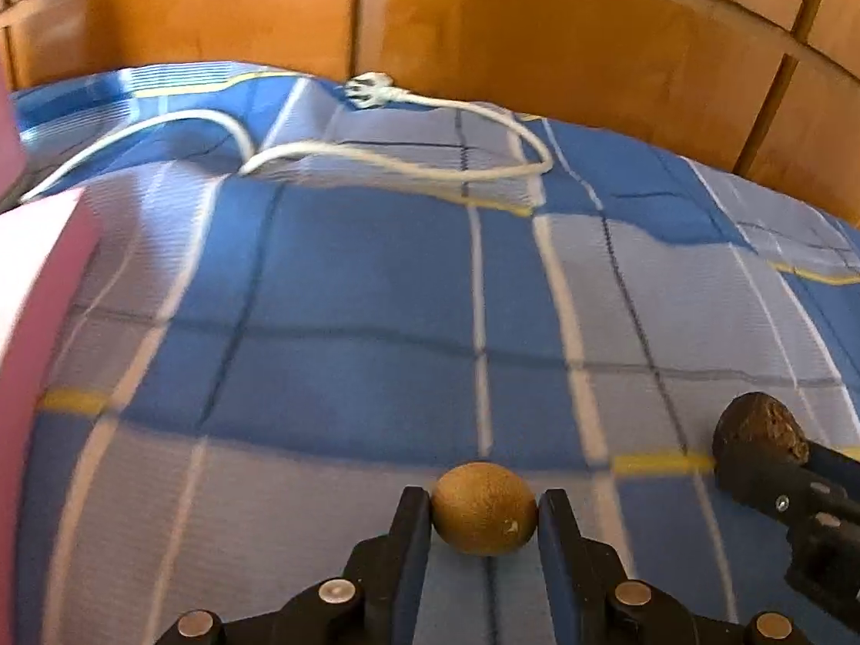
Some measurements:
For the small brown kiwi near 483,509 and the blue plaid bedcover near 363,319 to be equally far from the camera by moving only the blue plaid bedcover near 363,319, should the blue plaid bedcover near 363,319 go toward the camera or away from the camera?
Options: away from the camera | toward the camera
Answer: toward the camera
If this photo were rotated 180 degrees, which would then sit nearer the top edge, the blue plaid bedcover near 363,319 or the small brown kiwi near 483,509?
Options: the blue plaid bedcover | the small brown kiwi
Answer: the small brown kiwi
